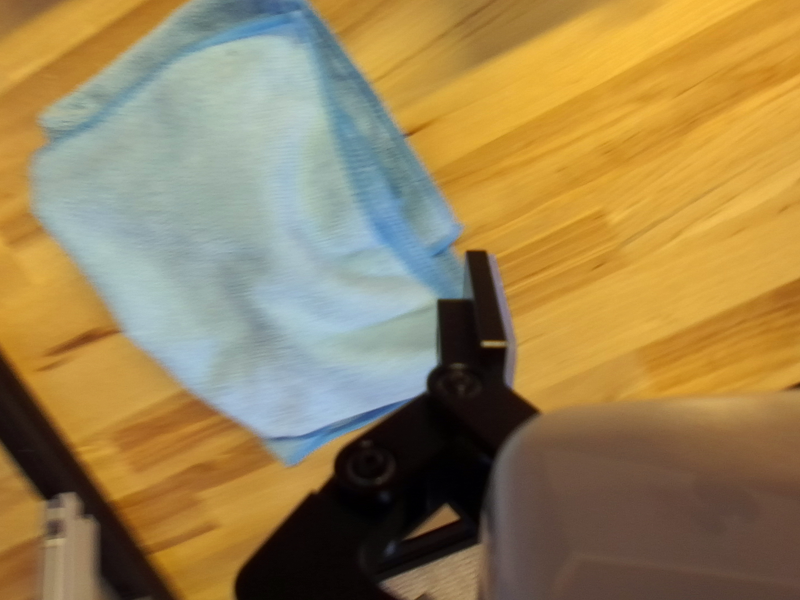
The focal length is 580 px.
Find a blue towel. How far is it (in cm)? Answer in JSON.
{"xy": [240, 205], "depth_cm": 24.4}
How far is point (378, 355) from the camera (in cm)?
26.6
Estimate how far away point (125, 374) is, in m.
0.341
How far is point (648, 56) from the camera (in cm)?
28.0
